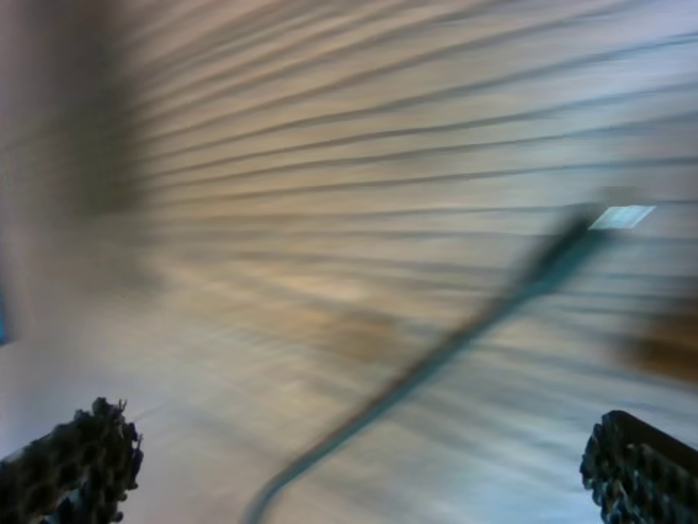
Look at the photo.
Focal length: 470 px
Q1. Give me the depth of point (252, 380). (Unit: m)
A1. 0.193m

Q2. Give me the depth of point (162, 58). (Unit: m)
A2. 0.192m

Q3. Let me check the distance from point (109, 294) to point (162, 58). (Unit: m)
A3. 0.124m

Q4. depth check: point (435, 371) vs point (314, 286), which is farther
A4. point (314, 286)

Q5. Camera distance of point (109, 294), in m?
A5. 0.250m

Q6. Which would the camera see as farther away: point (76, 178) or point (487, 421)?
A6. point (76, 178)

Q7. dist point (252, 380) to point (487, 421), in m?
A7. 0.099m

